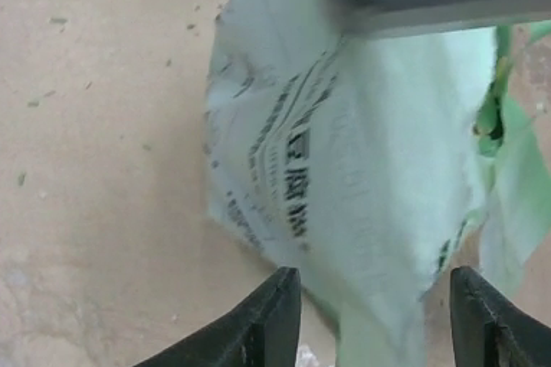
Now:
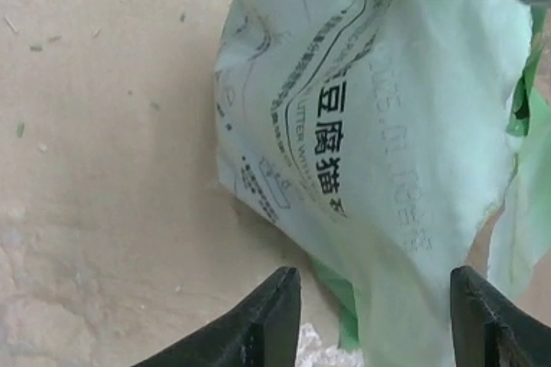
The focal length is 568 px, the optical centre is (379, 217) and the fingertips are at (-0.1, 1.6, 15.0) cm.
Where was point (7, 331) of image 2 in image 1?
[16, 366]
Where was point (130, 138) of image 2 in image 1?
[123, 180]
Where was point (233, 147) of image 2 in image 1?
[220, 183]
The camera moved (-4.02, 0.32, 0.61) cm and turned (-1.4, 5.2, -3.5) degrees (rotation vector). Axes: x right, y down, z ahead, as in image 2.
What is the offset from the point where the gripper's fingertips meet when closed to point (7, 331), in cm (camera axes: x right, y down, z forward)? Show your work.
Match in image 1: (16, 366)
Lens distortion: small
Corrected for the turn = (16, 366) rotated by (1.4, -5.2, 3.5) degrees = (-68, 335)
Parallax in x = -68 - 7 = -75 px
Pixels from centre = -68 - 379 = -447 px
Depth = (focal length * move right - pixels from centre * move ahead) / parallax = (568 * (-4.02) - (-447) * 0.61) / (-75) = (-2283.36 - (-272.67)) / (-75) = -2010.69 / (-75) = 26.8 cm
Right of the camera ~ -17.8 cm
Down from the camera ~ 5.5 cm
Offset = (right, down, depth) - fingertips = (-17.8, 5.5, 26.8) - (-0.1, 1.6, 15.0) = (-17.7, 3.9, 11.8) cm
Between the fingers? no
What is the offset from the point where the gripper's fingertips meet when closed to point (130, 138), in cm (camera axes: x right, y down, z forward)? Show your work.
Match in image 1: (123, 180)
Lens distortion: small
Corrected for the turn = (123, 180) rotated by (1.4, -5.2, 3.5) degrees = (61, 146)
Parallax in x = 61 - 130 = -69 px
Pixels from centre = 61 - 379 = -318 px
Depth = (focal length * move right - pixels from centre * move ahead) / parallax = (568 * (-4.02) - (-318) * 0.61) / (-69) = (-2283.36 - (-193.98)) / (-69) = -2089.38 / (-69) = 30.3 cm
Right of the camera = (x - centre x) * depth / focal length = (130 - 379) * 30.3 / 568 = -13.3 cm
Down from the camera = (y - centre y) * depth / focal length = (138 - 217) * 30.3 / 568 = -4.2 cm
Offset = (right, down, depth) - fingertips = (-13.3, -4.2, 30.3) - (-0.1, 1.6, 15.0) = (-13.2, -5.8, 15.3) cm
Between the fingers? no
